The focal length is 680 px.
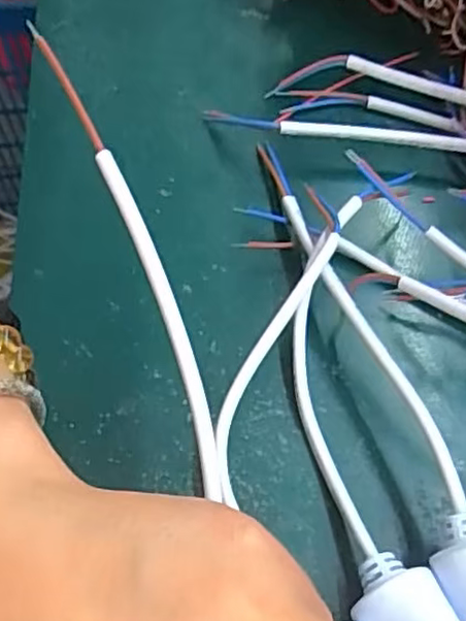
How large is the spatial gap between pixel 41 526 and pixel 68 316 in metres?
0.122

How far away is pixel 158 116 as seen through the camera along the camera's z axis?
0.309m

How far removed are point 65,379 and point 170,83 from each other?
0.150m

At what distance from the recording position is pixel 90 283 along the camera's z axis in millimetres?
259

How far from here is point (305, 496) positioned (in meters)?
0.213

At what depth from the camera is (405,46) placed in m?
0.340

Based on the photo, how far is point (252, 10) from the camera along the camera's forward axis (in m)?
0.346

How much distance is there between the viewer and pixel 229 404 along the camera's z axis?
213 mm

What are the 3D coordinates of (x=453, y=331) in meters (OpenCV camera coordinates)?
(0.084, 0.009, 0.255)

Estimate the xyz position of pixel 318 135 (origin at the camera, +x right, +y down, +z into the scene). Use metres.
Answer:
(0.035, -0.068, 0.288)

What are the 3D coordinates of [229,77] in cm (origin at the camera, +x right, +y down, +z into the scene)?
(-0.1, -10.1, 32.5)

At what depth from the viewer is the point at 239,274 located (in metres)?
0.262

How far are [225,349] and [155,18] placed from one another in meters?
0.180

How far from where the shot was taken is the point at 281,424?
0.228 meters

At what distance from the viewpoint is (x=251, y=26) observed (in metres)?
0.343

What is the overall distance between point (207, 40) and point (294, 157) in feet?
0.262

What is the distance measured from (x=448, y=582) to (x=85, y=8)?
11.92 inches

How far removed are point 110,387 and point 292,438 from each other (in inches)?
2.60
